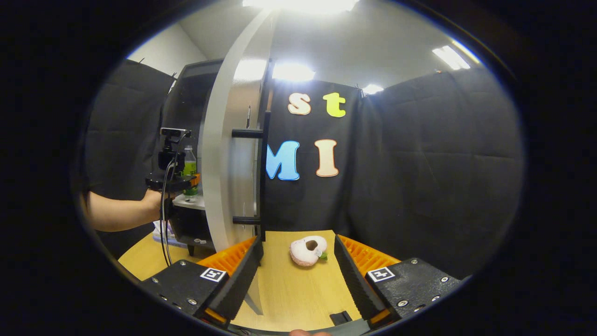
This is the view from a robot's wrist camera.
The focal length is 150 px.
Pixel (x=278, y=239) and pixel (x=363, y=114): which of them is farther from the lens? Answer: pixel (x=363, y=114)
Checking: how far is pixel (x=311, y=176) from my camera right now, in millimetres? Answer: 1008 millimetres
distance camera pixel (x=291, y=146)
Answer in millimetres. Answer: 996 millimetres
How much distance separates the camera from pixel (x=311, y=175), in millimetres? Answer: 1009 millimetres
How far does pixel (x=298, y=147) lie from the point of view of this shot, in millimetres? Answer: 1012 millimetres
Distance, pixel (x=378, y=140) to pixel (x=311, y=175), in millimetres? Answer: 556 millimetres
Find the depth of pixel (x=378, y=140). Answer in millimetres. Answer: 934 millimetres
